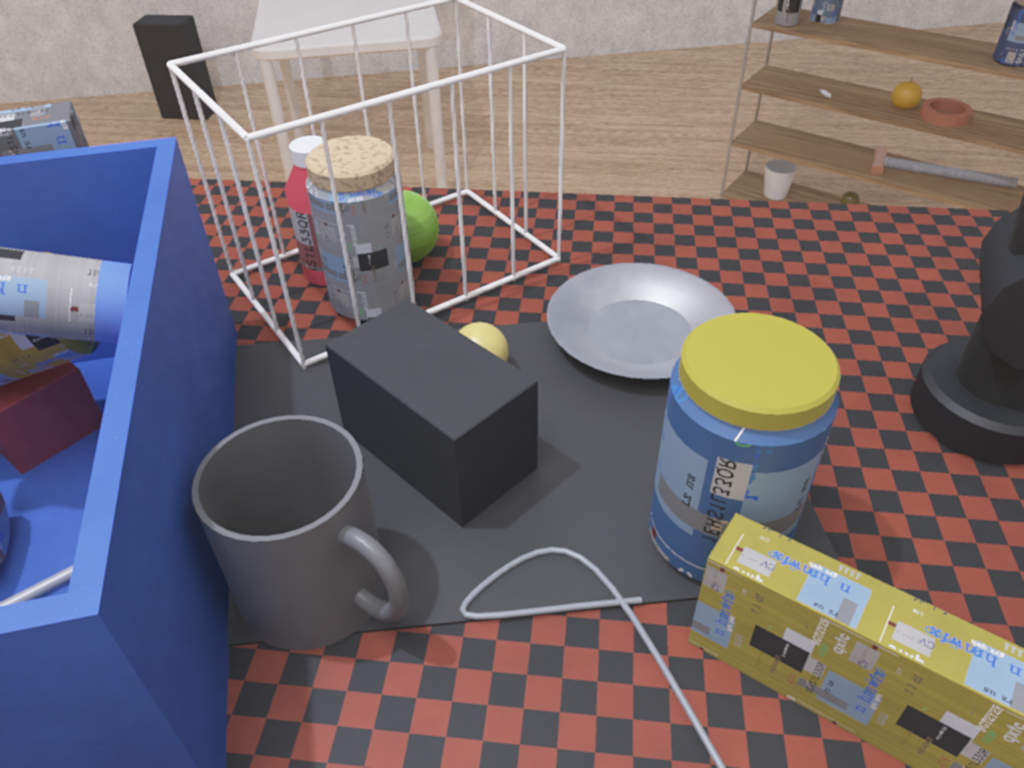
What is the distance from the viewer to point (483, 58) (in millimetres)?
2940

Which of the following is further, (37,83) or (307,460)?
(37,83)

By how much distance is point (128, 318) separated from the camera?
1.316 feet

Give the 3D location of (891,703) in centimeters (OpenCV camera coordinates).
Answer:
(17.8, 15.0, 38.1)

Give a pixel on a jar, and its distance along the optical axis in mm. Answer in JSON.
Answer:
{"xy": [360, 223], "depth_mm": 603}

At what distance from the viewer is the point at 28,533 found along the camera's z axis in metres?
0.513

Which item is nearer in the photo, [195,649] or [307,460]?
[195,649]

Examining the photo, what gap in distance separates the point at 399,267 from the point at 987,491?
1.468 ft

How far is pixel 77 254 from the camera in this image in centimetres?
57.9

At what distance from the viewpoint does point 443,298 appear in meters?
0.697

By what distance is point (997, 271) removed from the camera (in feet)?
1.616

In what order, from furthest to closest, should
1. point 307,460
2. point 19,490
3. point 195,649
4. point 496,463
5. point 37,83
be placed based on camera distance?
point 37,83
point 19,490
point 496,463
point 307,460
point 195,649

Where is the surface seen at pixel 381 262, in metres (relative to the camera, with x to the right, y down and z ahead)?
(-0.102, -0.095, 0.631)

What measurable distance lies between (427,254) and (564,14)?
246.3 cm

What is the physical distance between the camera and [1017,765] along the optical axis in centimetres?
35.5

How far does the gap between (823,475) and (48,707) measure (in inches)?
17.84

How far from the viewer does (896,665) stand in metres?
0.364

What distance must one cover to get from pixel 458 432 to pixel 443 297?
25.9 cm
